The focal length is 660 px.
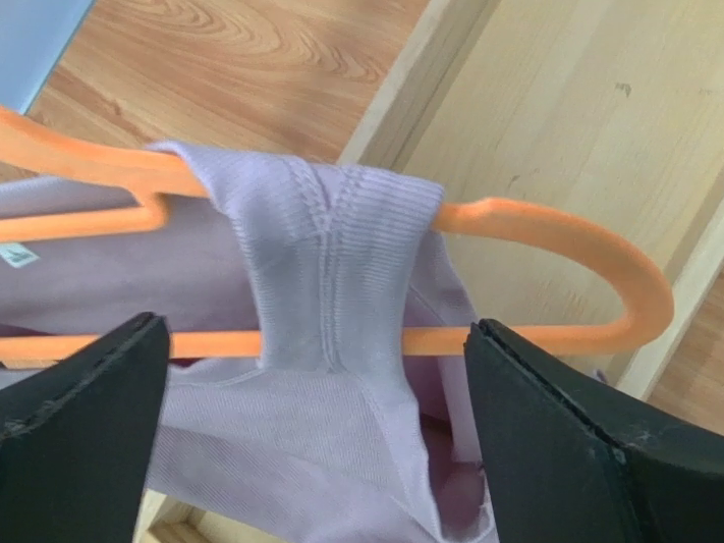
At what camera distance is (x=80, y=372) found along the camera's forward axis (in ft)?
0.348

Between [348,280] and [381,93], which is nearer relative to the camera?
[348,280]

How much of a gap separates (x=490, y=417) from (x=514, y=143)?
0.358 meters

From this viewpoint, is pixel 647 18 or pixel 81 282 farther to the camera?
pixel 647 18

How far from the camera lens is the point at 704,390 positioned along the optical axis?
15.48 inches

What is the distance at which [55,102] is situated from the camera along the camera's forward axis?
648mm

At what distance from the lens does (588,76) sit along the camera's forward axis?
0.454 metres

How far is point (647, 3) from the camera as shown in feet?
1.481

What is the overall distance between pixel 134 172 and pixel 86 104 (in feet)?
1.771

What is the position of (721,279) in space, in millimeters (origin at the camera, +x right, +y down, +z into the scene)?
(212, 5, 402)

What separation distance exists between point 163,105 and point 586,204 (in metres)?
0.381

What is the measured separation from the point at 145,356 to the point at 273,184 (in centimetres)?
4.9

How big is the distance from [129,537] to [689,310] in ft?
1.053

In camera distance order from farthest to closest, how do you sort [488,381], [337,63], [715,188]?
[337,63]
[715,188]
[488,381]

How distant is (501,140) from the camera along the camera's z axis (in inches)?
18.34

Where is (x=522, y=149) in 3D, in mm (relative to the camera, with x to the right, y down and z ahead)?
(110, -84, 459)

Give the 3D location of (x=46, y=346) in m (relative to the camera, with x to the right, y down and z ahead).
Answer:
(-0.107, 0.026, 0.216)

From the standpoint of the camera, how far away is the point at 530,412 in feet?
0.354

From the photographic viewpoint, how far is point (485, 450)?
13.7cm

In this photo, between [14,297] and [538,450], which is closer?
[538,450]

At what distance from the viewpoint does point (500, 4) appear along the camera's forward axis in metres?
0.489

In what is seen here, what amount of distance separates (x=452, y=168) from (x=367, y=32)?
14.8cm

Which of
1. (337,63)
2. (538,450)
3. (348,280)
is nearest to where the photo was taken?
(538,450)
